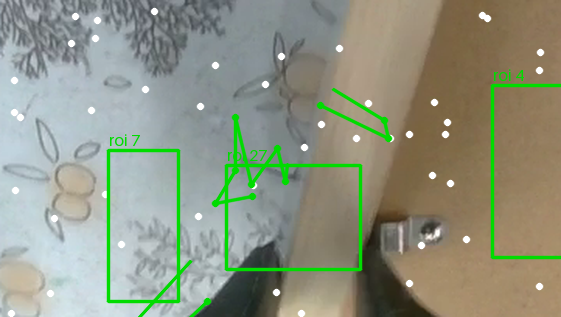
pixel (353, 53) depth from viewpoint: 12.3 cm.
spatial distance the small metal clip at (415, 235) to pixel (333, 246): 2.1 cm.
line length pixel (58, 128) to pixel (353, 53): 7.1 cm.
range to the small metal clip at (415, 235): 14.7 cm.
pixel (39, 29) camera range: 14.2 cm.
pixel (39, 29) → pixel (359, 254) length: 8.1 cm.
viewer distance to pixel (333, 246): 13.8 cm.
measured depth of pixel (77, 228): 16.8 cm.
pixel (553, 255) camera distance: 14.7 cm.
